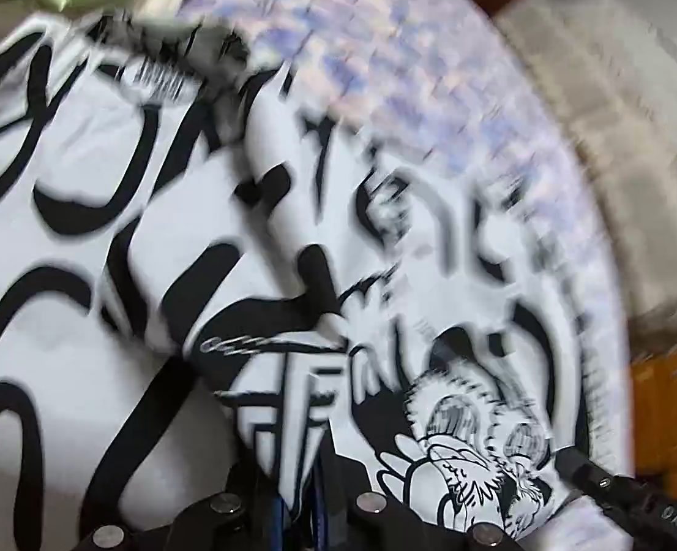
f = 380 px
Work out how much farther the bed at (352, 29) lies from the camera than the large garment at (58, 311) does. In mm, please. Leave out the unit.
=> 230
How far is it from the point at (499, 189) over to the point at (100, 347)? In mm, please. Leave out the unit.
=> 356
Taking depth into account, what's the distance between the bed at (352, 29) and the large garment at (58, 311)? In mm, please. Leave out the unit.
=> 371
